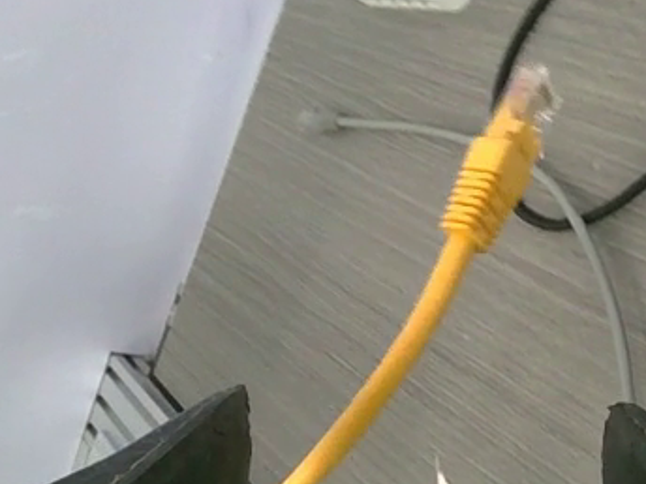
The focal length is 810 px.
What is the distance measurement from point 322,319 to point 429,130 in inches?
5.73

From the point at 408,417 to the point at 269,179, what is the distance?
230 millimetres

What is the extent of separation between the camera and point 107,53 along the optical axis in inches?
26.28

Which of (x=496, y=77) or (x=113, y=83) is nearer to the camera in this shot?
(x=496, y=77)

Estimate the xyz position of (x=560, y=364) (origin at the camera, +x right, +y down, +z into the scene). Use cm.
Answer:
(12.0, 6.2, 39.6)

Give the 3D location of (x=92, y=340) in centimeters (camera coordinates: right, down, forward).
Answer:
(-20.1, 8.9, 74.9)

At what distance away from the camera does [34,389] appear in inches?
28.95

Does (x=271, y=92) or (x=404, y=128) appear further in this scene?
(x=271, y=92)

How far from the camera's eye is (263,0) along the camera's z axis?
0.72m

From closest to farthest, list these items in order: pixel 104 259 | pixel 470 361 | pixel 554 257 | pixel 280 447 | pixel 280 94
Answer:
pixel 554 257 → pixel 470 361 → pixel 280 447 → pixel 280 94 → pixel 104 259

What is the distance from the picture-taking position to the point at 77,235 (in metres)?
0.71

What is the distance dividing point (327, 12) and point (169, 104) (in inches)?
6.90

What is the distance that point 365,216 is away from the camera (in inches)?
20.95

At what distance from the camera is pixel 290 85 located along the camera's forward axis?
622 mm

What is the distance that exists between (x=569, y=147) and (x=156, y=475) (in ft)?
1.17

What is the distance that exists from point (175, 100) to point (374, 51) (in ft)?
0.72

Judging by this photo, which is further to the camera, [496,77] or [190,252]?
[190,252]

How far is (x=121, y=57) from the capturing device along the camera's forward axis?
674 mm

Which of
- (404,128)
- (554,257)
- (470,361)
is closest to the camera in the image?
(554,257)

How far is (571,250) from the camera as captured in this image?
40.5 cm

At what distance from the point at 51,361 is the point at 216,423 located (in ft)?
2.11

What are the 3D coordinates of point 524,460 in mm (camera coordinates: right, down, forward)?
(105, 113, 402)

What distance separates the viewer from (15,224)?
677 millimetres
